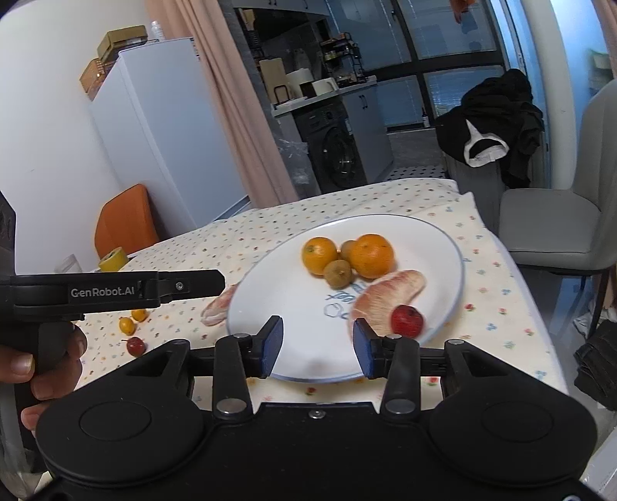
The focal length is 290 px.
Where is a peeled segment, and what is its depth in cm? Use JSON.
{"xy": [378, 301], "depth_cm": 22.1}
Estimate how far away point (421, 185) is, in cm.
43.9
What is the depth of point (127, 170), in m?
1.124
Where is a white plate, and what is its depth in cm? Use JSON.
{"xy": [318, 350], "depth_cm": 22.6}
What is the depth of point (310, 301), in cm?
28.0
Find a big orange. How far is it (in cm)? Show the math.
Pixel: (371, 258)
Edge pixels: (353, 267), (390, 245)
Span in pixels = √((390 − 353)² + (267 − 245)²) = 43 px
True span ≈ 4.0 cm
Distance = focal length × true span / span in pixels = 290 × 4.0 / 43 = 27.0 cm
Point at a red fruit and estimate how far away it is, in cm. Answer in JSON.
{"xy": [405, 320], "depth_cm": 18.7}
